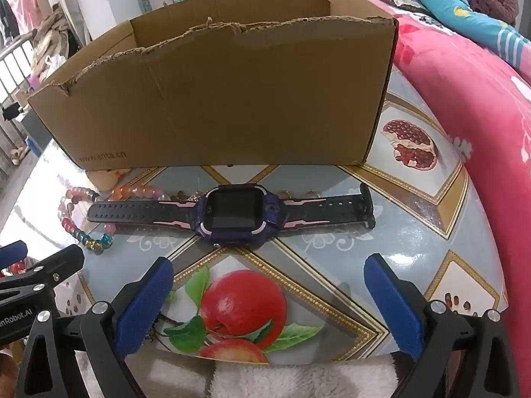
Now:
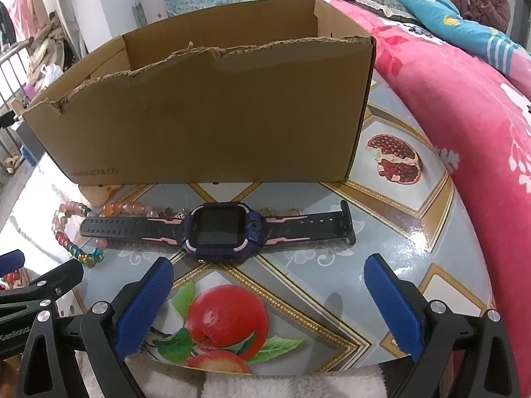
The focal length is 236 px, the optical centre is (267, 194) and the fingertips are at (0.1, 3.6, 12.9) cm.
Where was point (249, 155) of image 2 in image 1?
[266, 136]
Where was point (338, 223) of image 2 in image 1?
[358, 207]
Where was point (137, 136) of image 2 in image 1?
[149, 116]
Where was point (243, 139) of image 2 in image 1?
[262, 119]
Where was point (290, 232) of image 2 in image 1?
[309, 216]
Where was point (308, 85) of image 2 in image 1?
[331, 63]
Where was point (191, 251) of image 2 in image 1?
[205, 235]
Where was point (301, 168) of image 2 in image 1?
[320, 150]
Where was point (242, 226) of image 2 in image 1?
[260, 209]
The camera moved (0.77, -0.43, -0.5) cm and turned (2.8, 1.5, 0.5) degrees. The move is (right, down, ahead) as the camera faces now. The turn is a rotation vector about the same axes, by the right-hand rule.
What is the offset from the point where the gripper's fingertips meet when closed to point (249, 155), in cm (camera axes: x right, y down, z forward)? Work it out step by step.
Same point in image 1: (266, 136)
Lens distortion: too large to triangulate
Depth by eye ~ 16.3 cm
Right of the camera = (x - centre x) * depth / focal length = (249 - 267) * 16.3 / 236 = -1.2 cm
Down from the camera = (y - centre y) * depth / focal length = (155 - 194) * 16.3 / 236 = -2.7 cm
From the fingertips = (right, down, depth) - fingertips = (-1.2, -2.7, 16.3) - (0.1, 3.6, 12.9) = (-1.3, -6.3, 3.4) cm
Between the fingers? no
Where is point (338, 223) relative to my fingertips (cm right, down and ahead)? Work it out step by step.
Same point in image 1: (358, 207)
Lens distortion: too large to triangulate
Depth by eye ~ 15.0 cm
Right of the camera ~ 4.8 cm
Down from the camera ~ 1.9 cm
From the fingertips = (right, down, depth) - fingertips = (4.8, 1.9, 15.0) - (0.1, 3.6, 12.9) = (4.7, -1.7, 2.1) cm
Between the fingers? no
